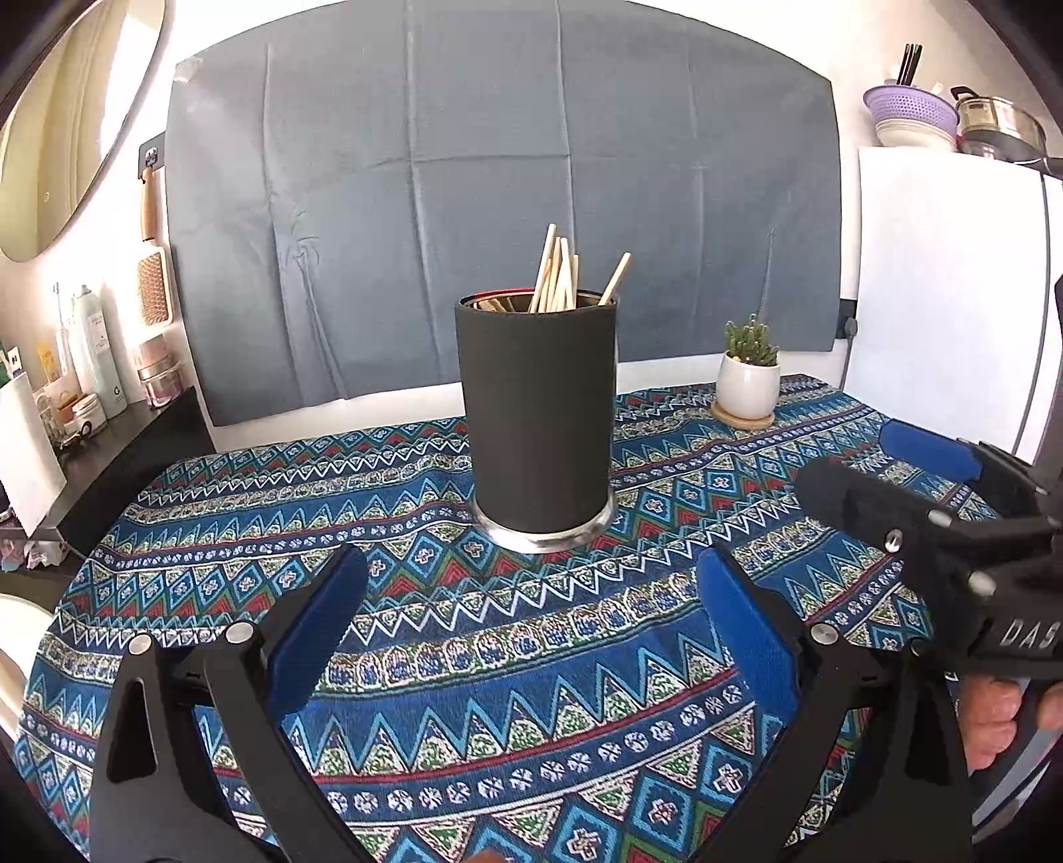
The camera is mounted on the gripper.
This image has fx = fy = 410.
How wide does the tall black cylindrical holder measure? [cm] Number only. -> 9.7
which is deeper the grey cloth or the patterned tablecloth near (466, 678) -> grey cloth
Which sits further from the lens, the tall black cylindrical holder or the white pot? -> white pot
